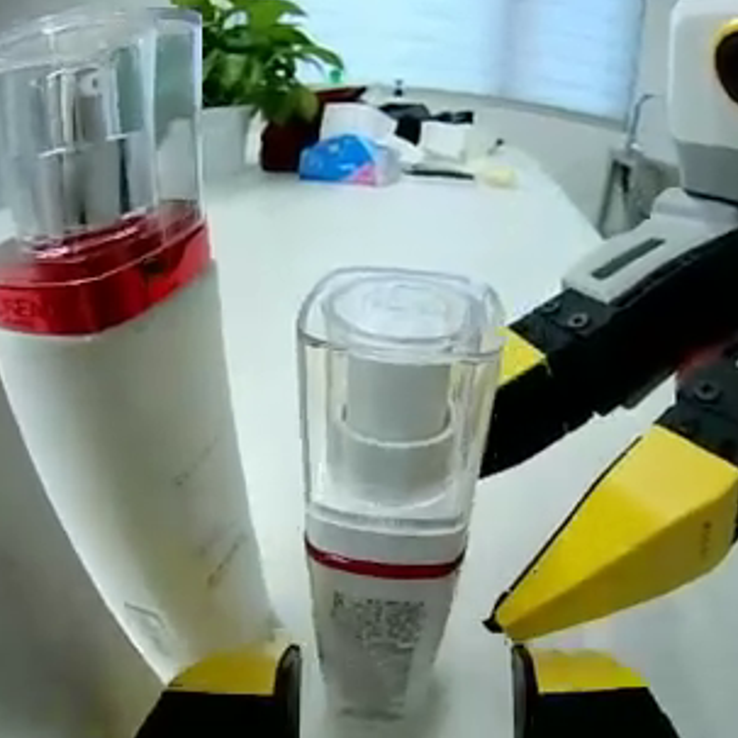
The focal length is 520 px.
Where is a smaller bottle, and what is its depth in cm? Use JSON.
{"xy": [400, 347], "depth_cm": 6.8}
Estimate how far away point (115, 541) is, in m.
0.094
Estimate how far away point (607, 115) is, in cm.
167.0
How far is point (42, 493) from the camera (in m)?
0.064
